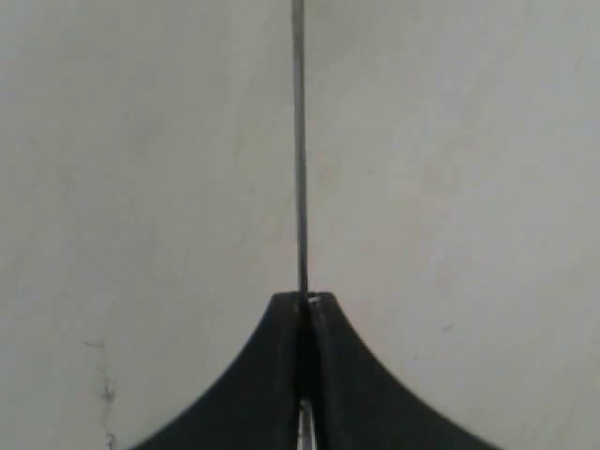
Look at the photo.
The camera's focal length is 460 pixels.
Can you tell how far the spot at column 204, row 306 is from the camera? 183 mm
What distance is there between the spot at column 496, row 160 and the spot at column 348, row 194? 53 mm
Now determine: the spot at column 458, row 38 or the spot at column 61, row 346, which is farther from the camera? the spot at column 61, row 346
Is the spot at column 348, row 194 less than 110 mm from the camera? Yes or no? no
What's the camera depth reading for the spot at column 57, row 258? 187 mm
